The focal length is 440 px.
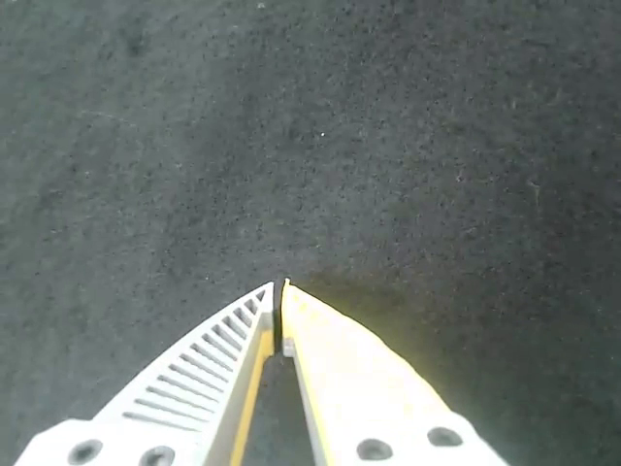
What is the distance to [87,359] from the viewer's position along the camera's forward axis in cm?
13.2

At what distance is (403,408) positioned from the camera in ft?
0.255

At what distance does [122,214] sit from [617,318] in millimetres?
152

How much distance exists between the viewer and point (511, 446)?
0.415 feet

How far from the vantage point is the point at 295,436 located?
0.127 m

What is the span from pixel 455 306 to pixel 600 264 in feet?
0.149

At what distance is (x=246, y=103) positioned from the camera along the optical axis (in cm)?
14.0

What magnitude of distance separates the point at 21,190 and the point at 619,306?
0.609ft

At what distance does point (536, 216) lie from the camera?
13.5 cm

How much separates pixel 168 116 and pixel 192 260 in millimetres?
47

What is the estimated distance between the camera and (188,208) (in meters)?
0.136

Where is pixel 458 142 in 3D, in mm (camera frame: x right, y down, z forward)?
(49, -27, 138)

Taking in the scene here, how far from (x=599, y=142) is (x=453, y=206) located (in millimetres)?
50

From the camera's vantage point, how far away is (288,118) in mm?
140

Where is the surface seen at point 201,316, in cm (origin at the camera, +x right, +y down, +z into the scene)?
(-2.9, 2.7, 13.2)

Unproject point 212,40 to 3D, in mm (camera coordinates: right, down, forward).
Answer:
(-28, -61, 144)

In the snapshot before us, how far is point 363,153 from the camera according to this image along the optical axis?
13.8cm

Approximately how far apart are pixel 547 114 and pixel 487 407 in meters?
0.091
